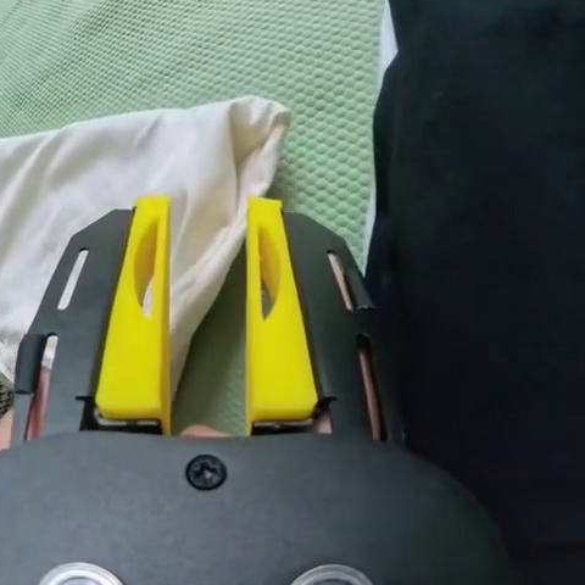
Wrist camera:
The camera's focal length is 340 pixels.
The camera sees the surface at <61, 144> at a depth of 27.6 centimetres.
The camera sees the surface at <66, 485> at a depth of 4.4 centimetres.
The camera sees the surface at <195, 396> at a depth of 26.5 centimetres.
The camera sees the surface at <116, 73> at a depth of 27.0 centimetres.
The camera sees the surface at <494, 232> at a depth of 10.3 centimetres.
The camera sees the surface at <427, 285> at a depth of 11.9 centimetres.
